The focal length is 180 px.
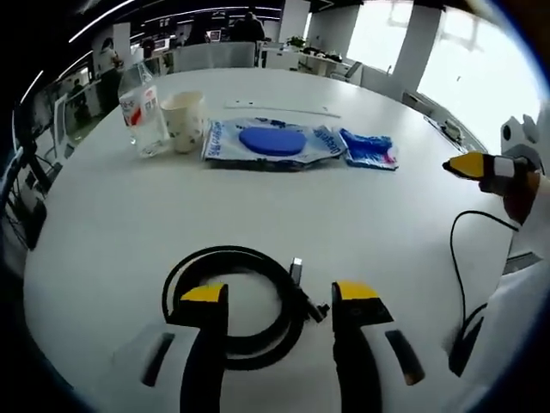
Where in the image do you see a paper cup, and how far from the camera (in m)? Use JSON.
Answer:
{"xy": [183, 120], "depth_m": 0.192}

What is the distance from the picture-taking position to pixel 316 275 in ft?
0.523

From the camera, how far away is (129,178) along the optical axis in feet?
0.643

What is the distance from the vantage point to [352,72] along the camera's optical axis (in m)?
2.055

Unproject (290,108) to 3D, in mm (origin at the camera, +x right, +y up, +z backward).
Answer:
(25, 227, -392)

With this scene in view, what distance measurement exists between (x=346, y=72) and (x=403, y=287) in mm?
3205

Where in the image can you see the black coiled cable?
(237, 297)

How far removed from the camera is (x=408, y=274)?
0.552 feet

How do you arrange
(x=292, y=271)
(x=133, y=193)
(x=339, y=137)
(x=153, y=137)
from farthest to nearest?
(x=339, y=137) > (x=153, y=137) > (x=133, y=193) > (x=292, y=271)

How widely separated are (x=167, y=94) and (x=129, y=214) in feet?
1.587

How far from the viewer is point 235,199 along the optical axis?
20.2cm

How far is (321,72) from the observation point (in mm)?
2794

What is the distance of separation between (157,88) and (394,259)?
85.9 cm

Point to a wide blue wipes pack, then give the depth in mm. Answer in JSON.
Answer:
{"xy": [273, 142], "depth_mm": 261}

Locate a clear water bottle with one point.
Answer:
[143,117]

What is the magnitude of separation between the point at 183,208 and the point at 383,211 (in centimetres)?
25.8

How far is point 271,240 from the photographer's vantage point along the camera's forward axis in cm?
17.7

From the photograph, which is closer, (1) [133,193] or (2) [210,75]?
(1) [133,193]

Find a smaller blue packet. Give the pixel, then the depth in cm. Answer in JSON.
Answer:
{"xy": [369, 148], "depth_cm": 30.4}

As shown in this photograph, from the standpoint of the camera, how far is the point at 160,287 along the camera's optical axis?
0.126 m

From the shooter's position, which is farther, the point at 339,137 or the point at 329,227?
the point at 339,137

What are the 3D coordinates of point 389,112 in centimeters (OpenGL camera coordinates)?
(47.4, 39.7, -60.9)
